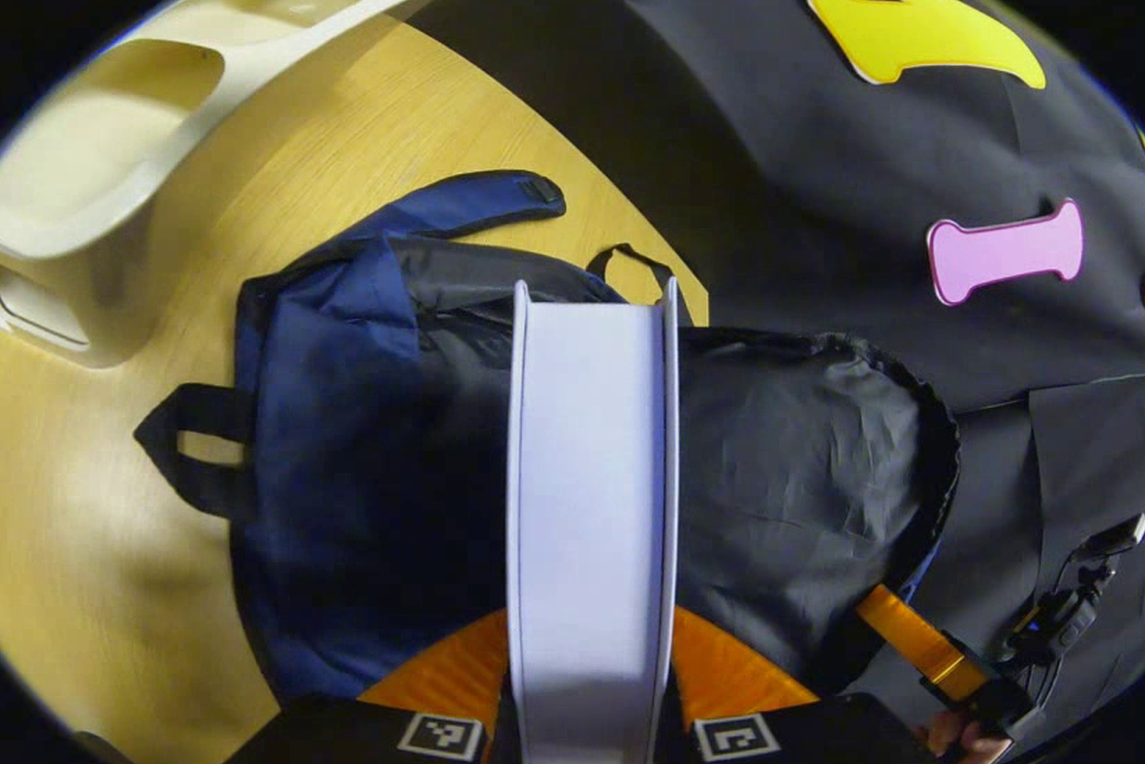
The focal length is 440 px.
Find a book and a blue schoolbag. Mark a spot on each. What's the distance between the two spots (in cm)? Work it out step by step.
Book: at (589, 503), depth ≈ 9.5 cm
Blue schoolbag: at (338, 447), depth ≈ 18.7 cm
Difference in the image plane ≈ 12.4 cm
Depth difference = 18.7 - 9.5 = 9.2 cm
Straight-line distance = √(difference in the image plane² + depth difference²) = √(12.4² + 9.2²) = 15.4 cm
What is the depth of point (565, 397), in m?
0.10
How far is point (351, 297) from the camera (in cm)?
18.5
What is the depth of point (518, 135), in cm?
35.8
